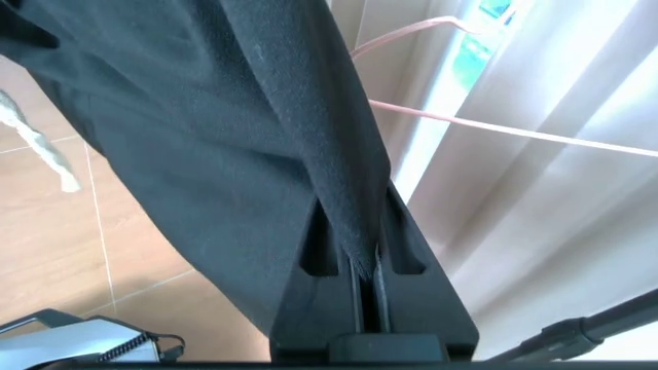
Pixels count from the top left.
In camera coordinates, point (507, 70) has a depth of 502 millimetres.
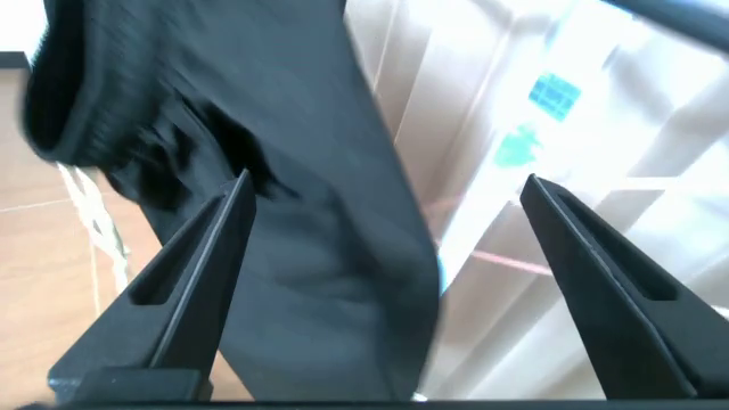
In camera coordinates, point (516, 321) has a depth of 728 millimetres.
